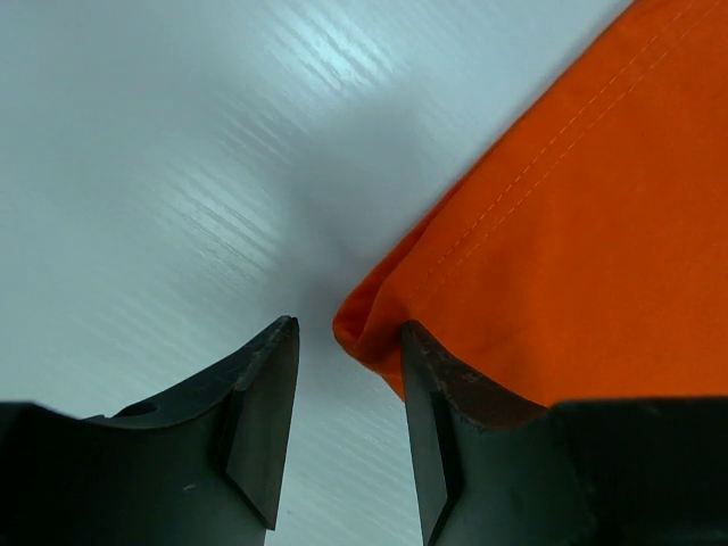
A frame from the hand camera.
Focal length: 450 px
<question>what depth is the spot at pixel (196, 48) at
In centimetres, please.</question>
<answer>13.3cm</answer>
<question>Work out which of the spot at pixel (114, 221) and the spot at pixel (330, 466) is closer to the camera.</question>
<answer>the spot at pixel (114, 221)</answer>
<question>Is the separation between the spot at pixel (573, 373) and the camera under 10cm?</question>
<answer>no</answer>
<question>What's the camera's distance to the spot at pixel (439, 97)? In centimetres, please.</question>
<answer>13.7cm</answer>
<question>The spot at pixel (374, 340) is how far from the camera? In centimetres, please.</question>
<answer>15.4cm</answer>
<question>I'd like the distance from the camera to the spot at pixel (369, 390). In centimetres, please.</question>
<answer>16.8cm</answer>
